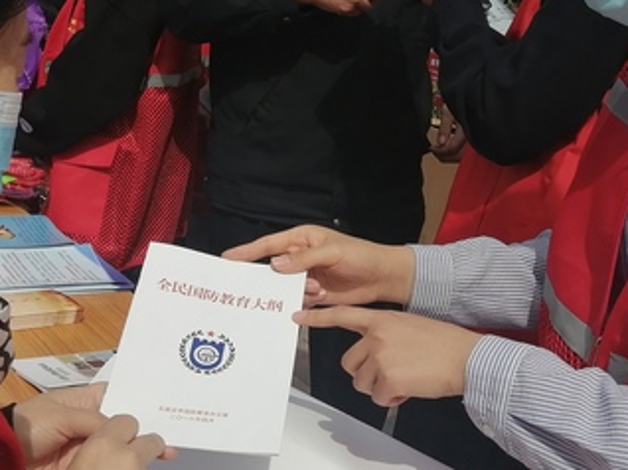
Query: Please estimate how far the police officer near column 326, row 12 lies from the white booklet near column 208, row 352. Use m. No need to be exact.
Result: ~0.8 m.
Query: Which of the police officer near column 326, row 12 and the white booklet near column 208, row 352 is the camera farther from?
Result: The police officer.
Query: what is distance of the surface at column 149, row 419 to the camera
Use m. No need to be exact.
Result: ~1.1 m.
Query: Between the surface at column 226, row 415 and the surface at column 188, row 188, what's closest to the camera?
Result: The surface at column 226, row 415.
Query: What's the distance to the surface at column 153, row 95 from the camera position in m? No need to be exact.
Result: ~1.9 m.
